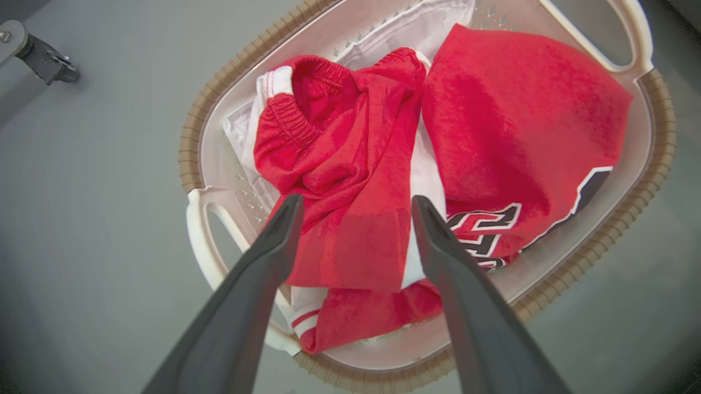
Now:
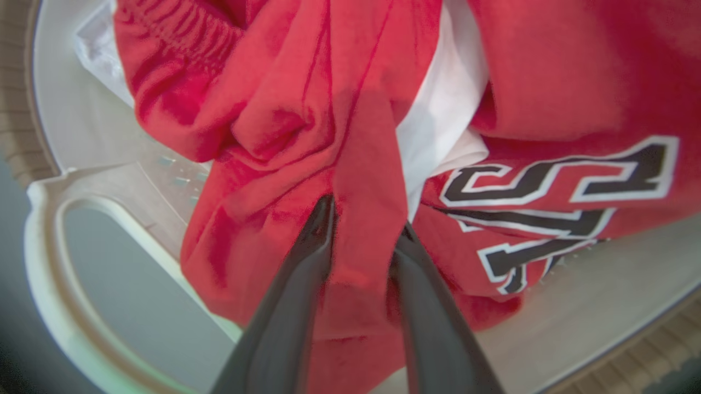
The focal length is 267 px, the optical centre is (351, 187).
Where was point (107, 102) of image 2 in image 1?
[228, 154]
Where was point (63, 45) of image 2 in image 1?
[218, 122]
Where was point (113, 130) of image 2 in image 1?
[227, 170]
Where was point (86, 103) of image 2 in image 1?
[220, 153]
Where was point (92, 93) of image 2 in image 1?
[223, 148]
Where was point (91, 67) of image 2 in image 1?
[229, 135]
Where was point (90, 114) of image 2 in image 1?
[220, 160]
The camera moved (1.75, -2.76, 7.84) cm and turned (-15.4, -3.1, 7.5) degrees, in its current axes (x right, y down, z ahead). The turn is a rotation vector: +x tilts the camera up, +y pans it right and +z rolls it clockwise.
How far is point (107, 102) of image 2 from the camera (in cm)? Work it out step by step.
In image 1: (228, 154)
Lens distortion: too large to triangulate
Estimated depth ≈ 10.7 cm
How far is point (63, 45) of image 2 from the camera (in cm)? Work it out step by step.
In image 1: (218, 122)
Lens distortion: too large to triangulate
Estimated depth ≈ 9.2 cm
